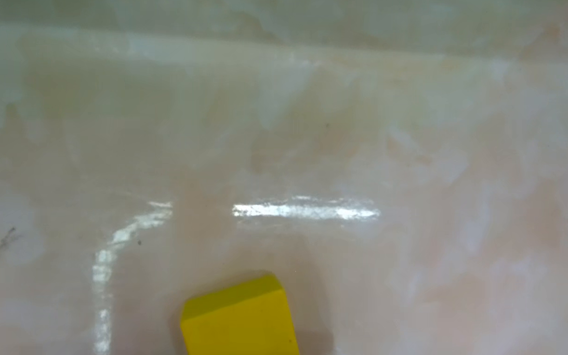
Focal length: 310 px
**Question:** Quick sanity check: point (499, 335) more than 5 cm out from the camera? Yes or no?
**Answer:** Yes

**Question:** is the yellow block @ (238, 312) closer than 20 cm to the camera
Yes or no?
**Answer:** Yes

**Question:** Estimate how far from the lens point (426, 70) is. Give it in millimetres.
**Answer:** Around 113 mm.

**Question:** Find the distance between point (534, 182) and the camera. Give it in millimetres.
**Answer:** Its depth is about 124 mm.

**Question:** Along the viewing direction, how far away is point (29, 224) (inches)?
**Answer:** Close to 3.3 in.

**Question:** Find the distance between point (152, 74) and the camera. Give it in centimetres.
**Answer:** 9.1 cm.

